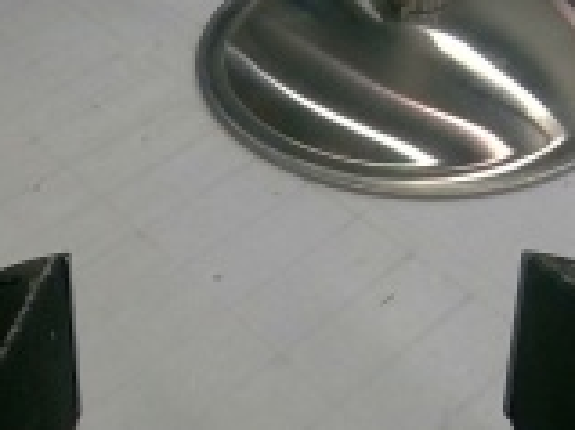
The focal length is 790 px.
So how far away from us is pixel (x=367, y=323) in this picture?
7.7 inches
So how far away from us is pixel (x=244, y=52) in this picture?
10.7 inches
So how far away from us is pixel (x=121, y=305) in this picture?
7.9 inches
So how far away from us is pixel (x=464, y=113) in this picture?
9.5 inches
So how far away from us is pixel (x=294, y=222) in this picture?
8.7 inches
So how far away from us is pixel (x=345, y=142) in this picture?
9.4 inches
